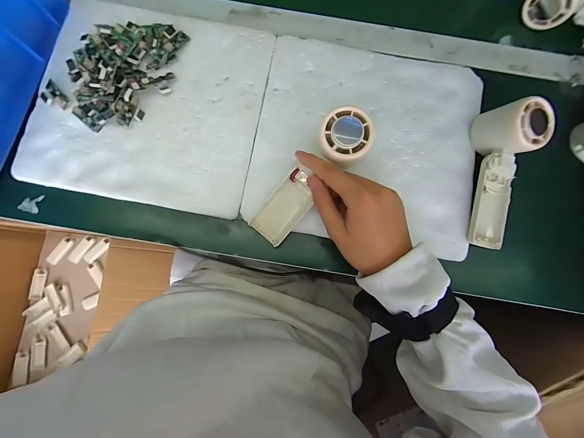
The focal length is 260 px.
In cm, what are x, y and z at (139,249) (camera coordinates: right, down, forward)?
(-43.0, 8.6, 73.5)

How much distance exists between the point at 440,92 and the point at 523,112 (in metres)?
0.094

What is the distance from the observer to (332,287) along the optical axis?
17.45 inches

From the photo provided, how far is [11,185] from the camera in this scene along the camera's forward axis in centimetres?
30.7

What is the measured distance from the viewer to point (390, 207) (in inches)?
10.09

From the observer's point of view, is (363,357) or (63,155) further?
(363,357)

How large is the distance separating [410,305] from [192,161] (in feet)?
0.924

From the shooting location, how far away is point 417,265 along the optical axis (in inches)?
9.83

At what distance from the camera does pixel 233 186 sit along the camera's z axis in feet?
1.038

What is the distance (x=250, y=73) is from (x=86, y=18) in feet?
0.700

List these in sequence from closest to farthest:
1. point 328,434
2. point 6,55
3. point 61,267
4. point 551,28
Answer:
1. point 328,434
2. point 6,55
3. point 551,28
4. point 61,267

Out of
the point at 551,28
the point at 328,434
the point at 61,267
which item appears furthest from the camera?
the point at 61,267

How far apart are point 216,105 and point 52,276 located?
1.004 m

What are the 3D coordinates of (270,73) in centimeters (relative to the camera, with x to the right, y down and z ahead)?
(-2.7, -18.5, 33.6)

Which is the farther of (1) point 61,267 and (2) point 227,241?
(1) point 61,267

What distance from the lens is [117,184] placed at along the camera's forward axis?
0.308 meters

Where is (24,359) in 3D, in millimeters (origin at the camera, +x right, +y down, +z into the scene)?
(-897, 469, 869)

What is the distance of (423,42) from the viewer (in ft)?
1.184

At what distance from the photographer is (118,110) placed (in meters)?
0.302

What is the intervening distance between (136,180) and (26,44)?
20.7 centimetres

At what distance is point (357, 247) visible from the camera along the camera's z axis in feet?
0.835

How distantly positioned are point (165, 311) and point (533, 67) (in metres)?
0.600

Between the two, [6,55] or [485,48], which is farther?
[485,48]
